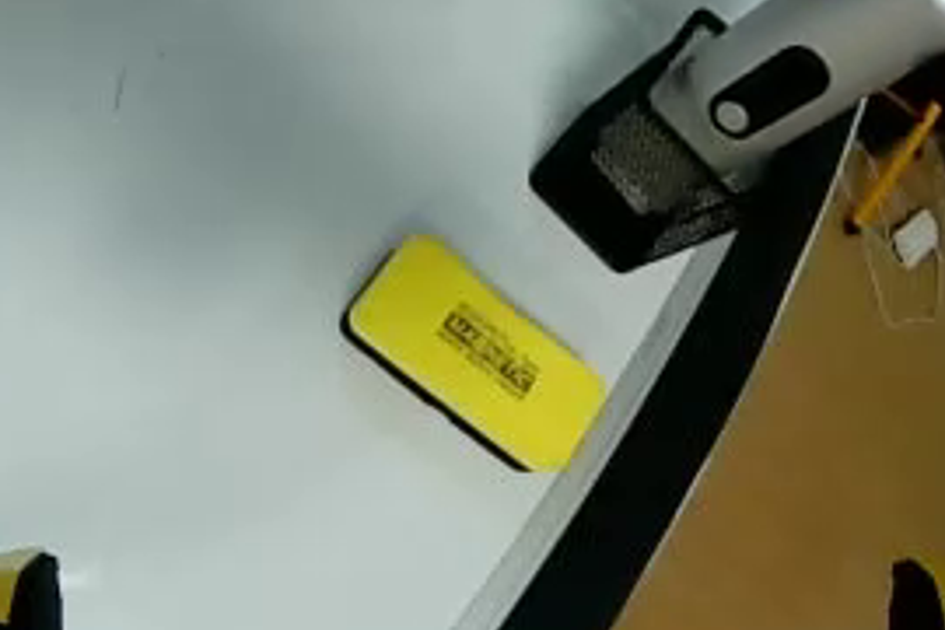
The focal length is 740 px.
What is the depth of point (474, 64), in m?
0.365
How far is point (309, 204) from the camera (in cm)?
30.9
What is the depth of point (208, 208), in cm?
29.1
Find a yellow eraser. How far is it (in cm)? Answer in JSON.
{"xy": [425, 320], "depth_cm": 29.5}
